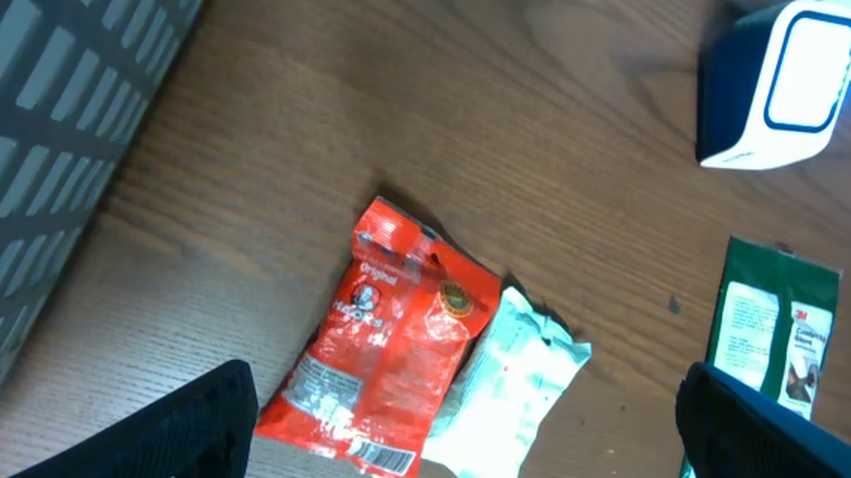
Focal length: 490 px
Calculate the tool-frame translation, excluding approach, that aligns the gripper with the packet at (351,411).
To center the packet at (351,411) on the tool axis, the gripper moves 7 cm to the left and 16 cm down.
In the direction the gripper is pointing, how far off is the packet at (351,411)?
Close to 14 cm.
